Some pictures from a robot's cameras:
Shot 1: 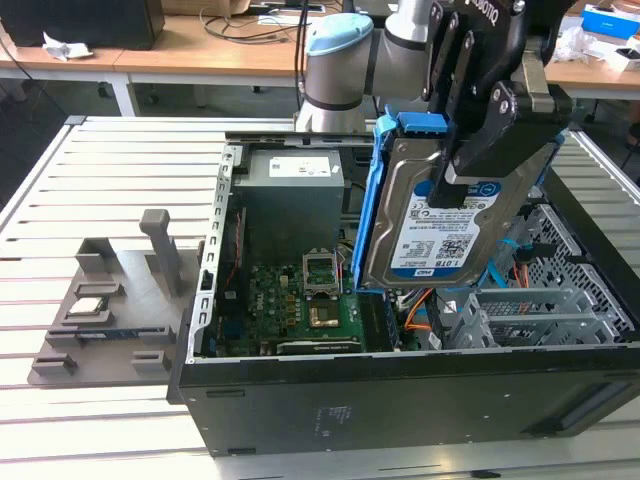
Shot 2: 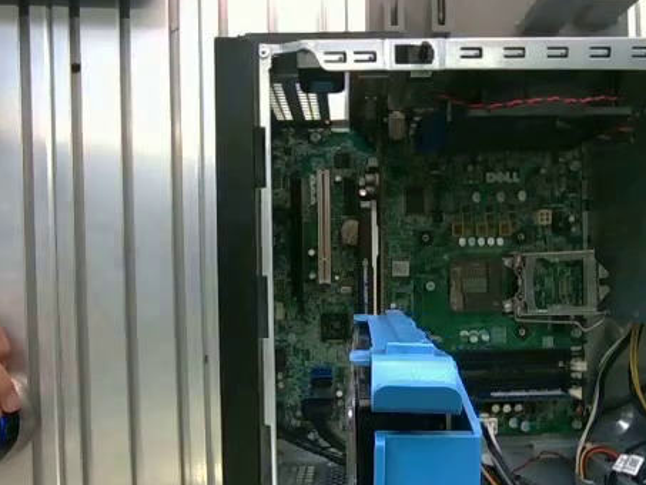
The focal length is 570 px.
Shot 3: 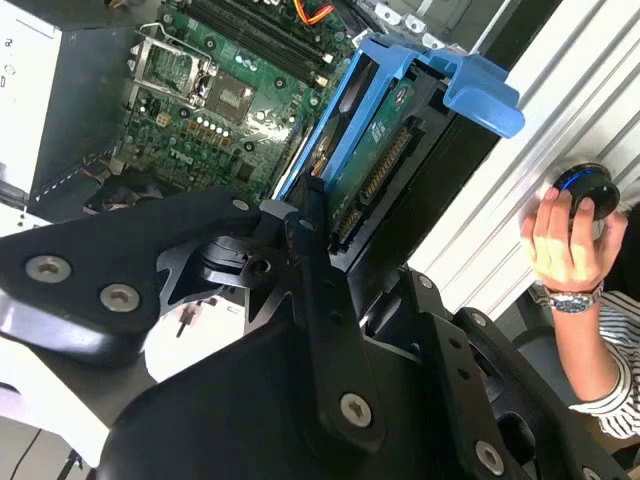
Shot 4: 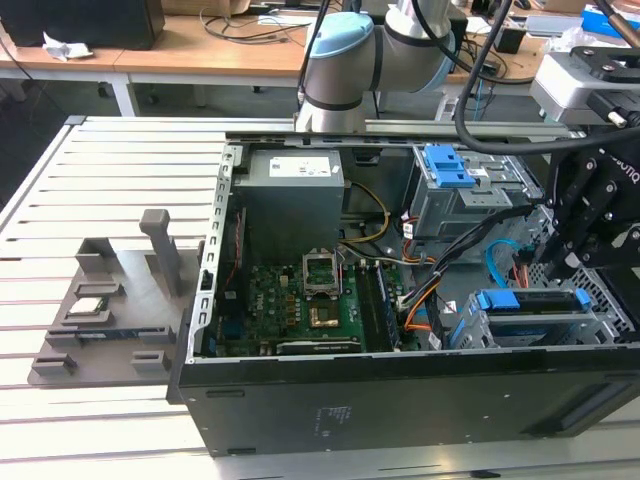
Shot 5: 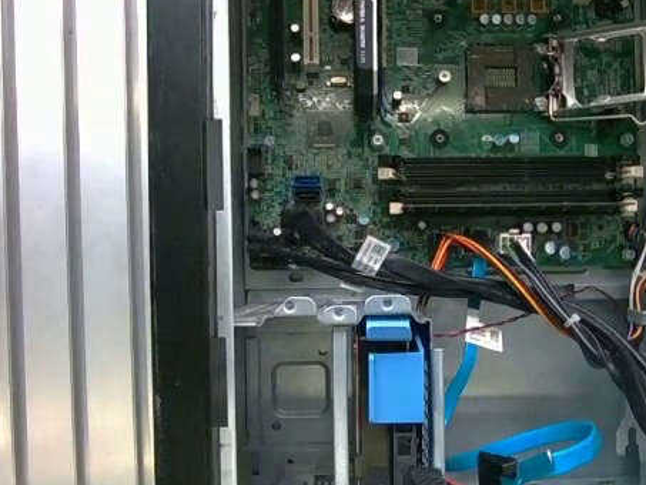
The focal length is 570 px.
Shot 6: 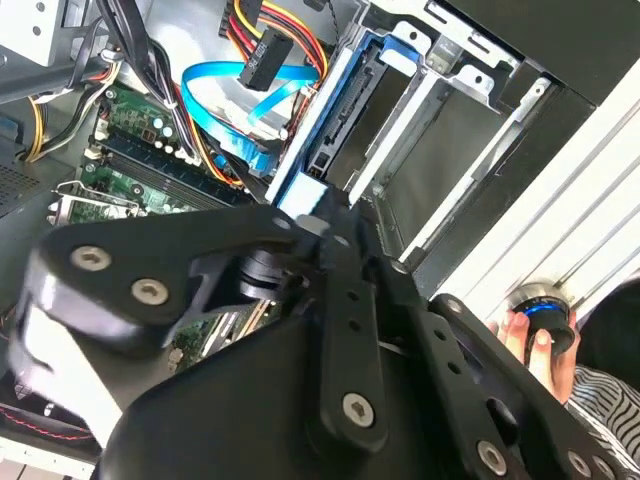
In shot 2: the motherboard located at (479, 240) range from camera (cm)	42.6
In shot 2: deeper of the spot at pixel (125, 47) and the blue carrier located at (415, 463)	spot at pixel (125, 47)
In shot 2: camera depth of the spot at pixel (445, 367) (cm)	11.9
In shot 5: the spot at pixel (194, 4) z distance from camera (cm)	20.0
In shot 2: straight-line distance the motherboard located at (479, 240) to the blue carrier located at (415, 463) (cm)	34.0
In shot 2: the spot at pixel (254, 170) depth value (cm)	29.0
